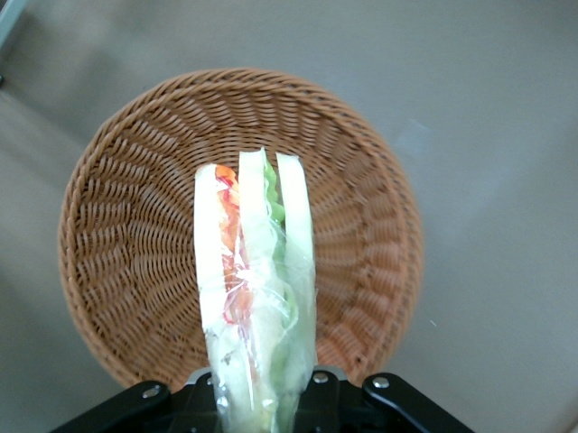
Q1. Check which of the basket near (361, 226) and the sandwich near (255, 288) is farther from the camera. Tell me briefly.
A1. The basket is farther.

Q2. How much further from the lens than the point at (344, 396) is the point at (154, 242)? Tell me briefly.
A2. 21.4cm behind.

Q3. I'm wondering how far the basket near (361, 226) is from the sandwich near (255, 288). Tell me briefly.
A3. roughly 21.2cm

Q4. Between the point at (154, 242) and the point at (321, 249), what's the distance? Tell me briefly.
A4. Just about 15.3cm.

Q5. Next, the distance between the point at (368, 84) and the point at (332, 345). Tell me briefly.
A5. The distance is about 23.9cm.

